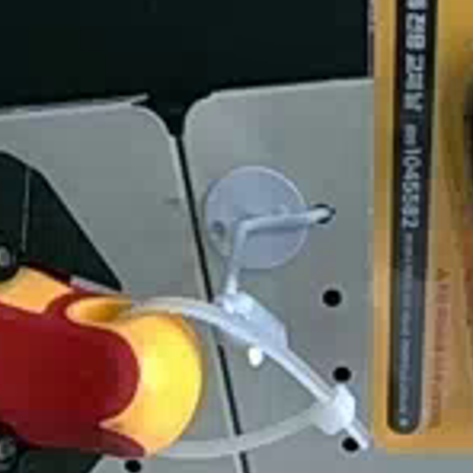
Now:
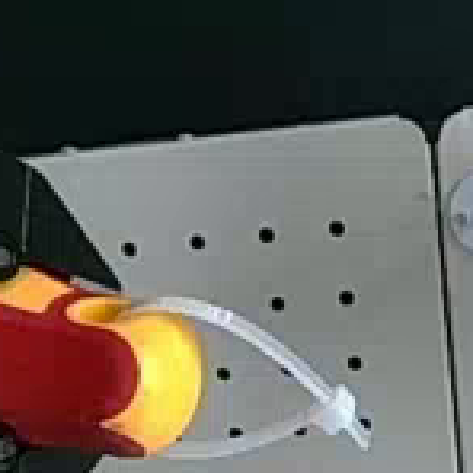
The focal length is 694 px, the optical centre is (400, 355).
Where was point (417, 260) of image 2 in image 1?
[175, 275]
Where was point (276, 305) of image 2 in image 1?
hidden
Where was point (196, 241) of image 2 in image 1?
out of view
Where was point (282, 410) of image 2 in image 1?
hidden
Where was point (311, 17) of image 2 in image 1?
out of view
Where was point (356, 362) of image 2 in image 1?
hidden
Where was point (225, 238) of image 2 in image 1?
out of view
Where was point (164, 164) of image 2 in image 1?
out of view
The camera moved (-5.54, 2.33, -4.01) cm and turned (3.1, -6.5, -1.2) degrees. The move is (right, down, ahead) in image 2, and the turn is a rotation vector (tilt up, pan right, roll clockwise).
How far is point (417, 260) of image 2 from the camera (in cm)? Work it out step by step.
Same point in image 1: (175, 275)
Lens distortion: small
Without the rotation = (175, 275) rotated by (-3.1, 6.5, 1.2) degrees = (261, 311)
Disparity in x = 261 − 417 = -156 px
Pixels from centre = 261 − 400 = -139 px
Depth = (focal length × move right − pixels from centre × move ahead) / disparity = (694 × (-5.54) − (-139) × (-4.01)) / (-156) = (-3844.76 − 557.39) / (-156) = -4402.15 / (-156) = 28.2 cm
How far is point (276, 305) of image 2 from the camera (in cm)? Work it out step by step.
Same point in image 1: hidden, so can't triangulate
Depth by eye ≈ 29.1 cm
